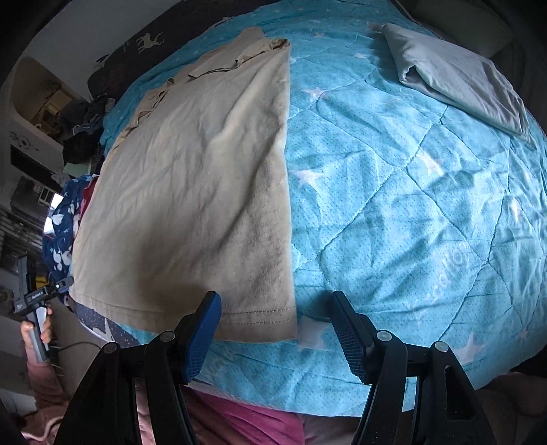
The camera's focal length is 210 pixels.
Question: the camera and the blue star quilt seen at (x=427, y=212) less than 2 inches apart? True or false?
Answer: false

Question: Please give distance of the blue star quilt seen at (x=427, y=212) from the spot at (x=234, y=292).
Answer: ~5.3 inches

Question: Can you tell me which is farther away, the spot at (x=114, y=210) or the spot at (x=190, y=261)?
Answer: The spot at (x=114, y=210) is further away.

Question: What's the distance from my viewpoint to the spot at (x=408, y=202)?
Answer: About 4.6 inches.

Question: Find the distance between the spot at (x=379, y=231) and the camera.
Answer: About 4.5 inches.

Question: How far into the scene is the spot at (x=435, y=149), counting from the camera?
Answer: 4.8 inches from the camera.

